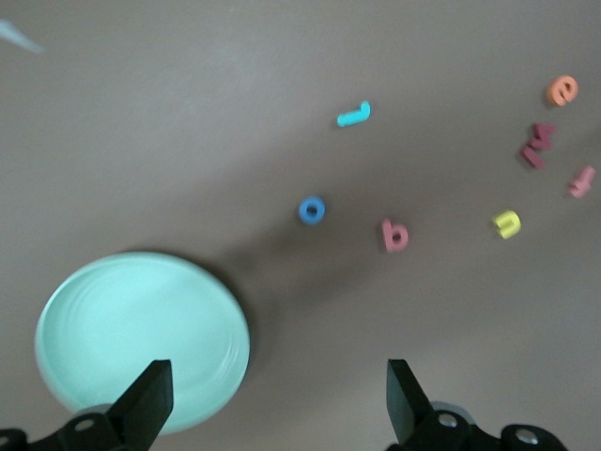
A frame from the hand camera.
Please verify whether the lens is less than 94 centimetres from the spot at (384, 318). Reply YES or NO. YES
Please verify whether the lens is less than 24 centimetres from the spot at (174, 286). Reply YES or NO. NO
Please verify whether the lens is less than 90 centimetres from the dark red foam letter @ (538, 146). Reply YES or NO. YES
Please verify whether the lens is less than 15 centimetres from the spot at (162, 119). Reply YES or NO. NO
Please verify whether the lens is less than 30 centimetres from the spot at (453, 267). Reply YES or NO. NO
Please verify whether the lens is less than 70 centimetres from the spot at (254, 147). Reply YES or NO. YES
